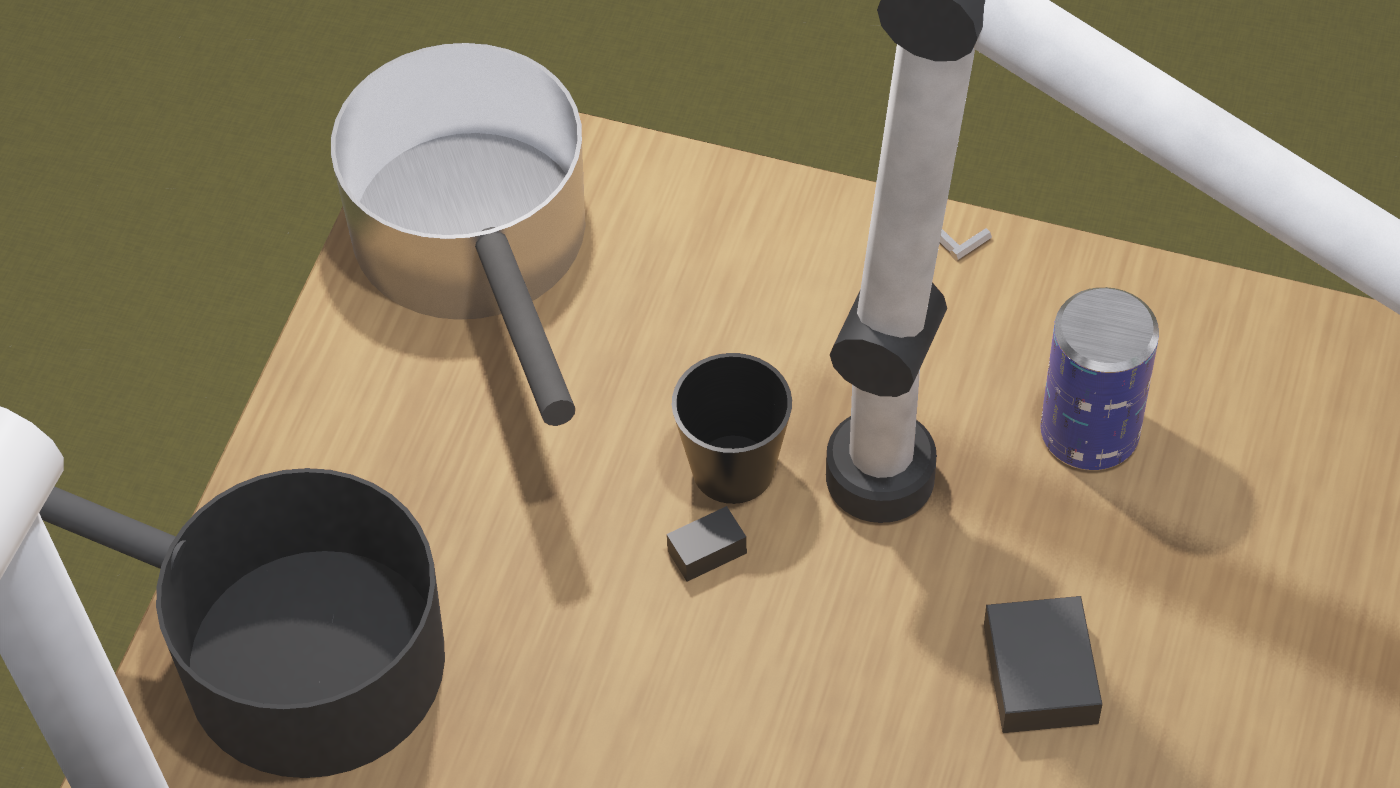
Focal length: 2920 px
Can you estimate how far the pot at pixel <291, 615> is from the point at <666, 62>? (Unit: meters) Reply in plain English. The distance is about 1.21 m.
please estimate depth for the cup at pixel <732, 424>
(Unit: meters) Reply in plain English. Estimated at 1.94 m.
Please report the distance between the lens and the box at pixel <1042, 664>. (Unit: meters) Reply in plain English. The depth is 1.82 m.
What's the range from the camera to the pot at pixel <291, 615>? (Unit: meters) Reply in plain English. Somewhere near 1.87 m.
